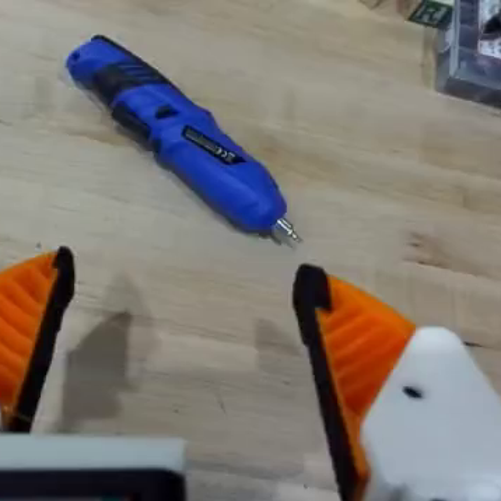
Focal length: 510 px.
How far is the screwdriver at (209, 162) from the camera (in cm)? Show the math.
Physical size ≈ 22.4 cm
Opposite edges: (84, 43), (294, 243)
Size in the image = sqrt((294 - 84)^2 + (243 - 43)^2) = 290 px
Distance = focal length * physical size / size in the image = 510 * 22.4 / 290 = 39.4 cm
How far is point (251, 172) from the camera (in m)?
0.369
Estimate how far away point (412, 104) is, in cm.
45.4
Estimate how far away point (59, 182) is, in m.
0.394
